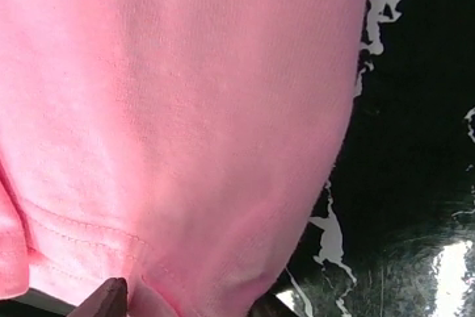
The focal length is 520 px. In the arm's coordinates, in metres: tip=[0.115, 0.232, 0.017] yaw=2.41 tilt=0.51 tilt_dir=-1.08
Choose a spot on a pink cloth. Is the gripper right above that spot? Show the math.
Pink cloth: at (80, 95)
Going straight down, the gripper lands at: (182, 292)
Gap right in the picture ≈ -0.028 m
Gap up in the picture ≈ 0.055 m
Picture right, in the arm's axes = (cos(yaw), sin(yaw)) = (cos(2.41), sin(2.41)) = (-0.744, 0.668)
Picture up, in the arm's axes = (-sin(yaw), cos(yaw)) = (-0.668, -0.744)
Move = gap right · picture right + gap up · picture up = -0.028 · (-0.744, 0.668) + 0.055 · (-0.668, -0.744) = (-0.016, -0.060) m
Goal = tip + move = (0.115, 0.232) + (-0.016, -0.060) = (0.099, 0.172) m
Distance to move = √((-0.016)² + (-0.060)²) = 0.062 m
Lined up (within 0.02 m)? 0.062 ≥ 0.02, so no
